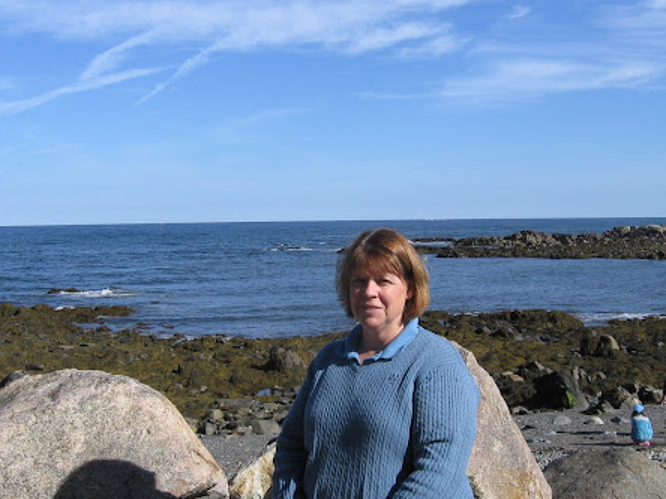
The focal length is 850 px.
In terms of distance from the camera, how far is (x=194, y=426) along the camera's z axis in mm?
17302

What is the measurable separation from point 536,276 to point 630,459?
4948cm

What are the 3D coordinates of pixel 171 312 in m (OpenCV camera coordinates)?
(-7.33, 2.88, 38.92)

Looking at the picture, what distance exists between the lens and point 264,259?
257 ft

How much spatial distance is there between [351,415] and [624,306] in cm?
3730

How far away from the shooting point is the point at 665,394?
17173 mm

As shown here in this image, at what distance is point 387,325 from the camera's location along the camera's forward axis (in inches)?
142

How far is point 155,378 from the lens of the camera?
2205cm

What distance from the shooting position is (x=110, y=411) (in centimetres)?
516

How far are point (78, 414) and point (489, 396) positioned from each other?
262 cm

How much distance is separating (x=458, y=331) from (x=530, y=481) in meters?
23.2

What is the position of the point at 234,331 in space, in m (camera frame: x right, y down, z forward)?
(-3.72, 3.14, 32.36)

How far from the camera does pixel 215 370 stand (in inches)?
888

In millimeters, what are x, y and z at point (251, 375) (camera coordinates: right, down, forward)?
(-2122, 3278, 22123)

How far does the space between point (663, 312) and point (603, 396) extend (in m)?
18.3

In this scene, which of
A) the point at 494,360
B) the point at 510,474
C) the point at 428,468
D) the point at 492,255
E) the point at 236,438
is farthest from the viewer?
the point at 492,255

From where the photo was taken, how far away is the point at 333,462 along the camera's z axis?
11.3 feet

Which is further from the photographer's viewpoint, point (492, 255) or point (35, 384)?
point (492, 255)

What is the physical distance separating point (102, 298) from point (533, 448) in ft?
114

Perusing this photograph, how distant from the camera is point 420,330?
363 centimetres

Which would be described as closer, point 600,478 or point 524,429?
point 600,478

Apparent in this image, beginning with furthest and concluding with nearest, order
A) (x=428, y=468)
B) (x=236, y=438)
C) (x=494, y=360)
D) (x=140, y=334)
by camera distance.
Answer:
(x=140, y=334) → (x=494, y=360) → (x=236, y=438) → (x=428, y=468)
